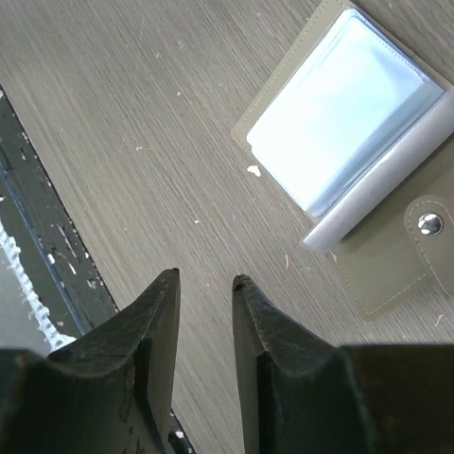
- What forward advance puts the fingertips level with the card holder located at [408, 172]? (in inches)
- 2.8 in
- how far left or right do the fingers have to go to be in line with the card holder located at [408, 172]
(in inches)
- right by 4.0 in
